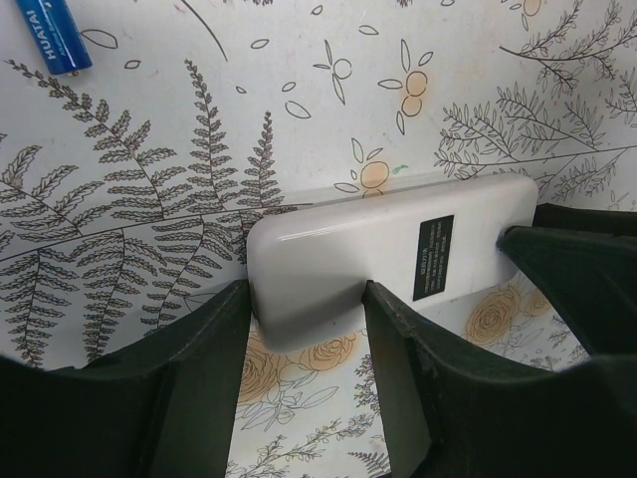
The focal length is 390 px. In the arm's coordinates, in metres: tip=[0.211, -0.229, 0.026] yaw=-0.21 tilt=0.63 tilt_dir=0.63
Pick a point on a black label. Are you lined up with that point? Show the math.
Black label: at (434, 239)
Where the gripper would land if it went straight down: (307, 289)
Offset right in the picture ≈ 0.051 m
Offset up in the picture ≈ 0.015 m
Picture right, in the arm's axes = (cos(yaw), sin(yaw)) = (cos(-0.21), sin(-0.21)) = (0.978, -0.208)
Picture up, in the arm's axes = (-sin(yaw), cos(yaw)) = (0.208, 0.978)
Move = offset right * picture right + offset up * picture up = 0.051 * (0.978, -0.208) + 0.015 * (0.208, 0.978) = (0.053, 0.004) m
Goal = tip + move = (0.211, -0.229) + (0.053, 0.004) = (0.264, -0.225) m
Length of the move = sqrt(0.053^2 + 0.004^2) = 0.053 m
Lined up (within 0.02 m)? 0.053 >= 0.02, so no
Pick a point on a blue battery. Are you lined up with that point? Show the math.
Blue battery: at (50, 20)
Where the gripper would land if it went straight down: (307, 289)
Offset right in the picture ≈ -0.065 m
Offset up in the picture ≈ 0.087 m
Picture right, in the arm's axes = (cos(yaw), sin(yaw)) = (cos(-0.21), sin(-0.21)) = (0.978, -0.208)
Picture up, in the arm's axes = (-sin(yaw), cos(yaw)) = (0.208, 0.978)
Move = offset right * picture right + offset up * picture up = -0.065 * (0.978, -0.208) + 0.087 * (0.208, 0.978) = (-0.045, 0.099) m
Goal = tip + move = (0.211, -0.229) + (-0.045, 0.099) = (0.166, -0.130) m
Length of the move = sqrt((-0.045)^2 + 0.099^2) = 0.109 m
Lined up (within 0.02 m)? 0.109 >= 0.02, so no
